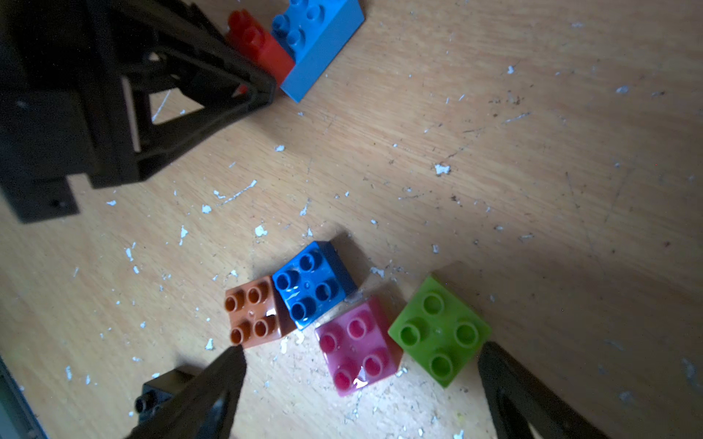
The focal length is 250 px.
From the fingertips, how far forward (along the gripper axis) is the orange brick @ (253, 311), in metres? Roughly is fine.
Still 0.04 m.
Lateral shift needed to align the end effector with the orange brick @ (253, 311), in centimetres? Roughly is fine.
6 cm to the left to line up with the orange brick @ (253, 311).
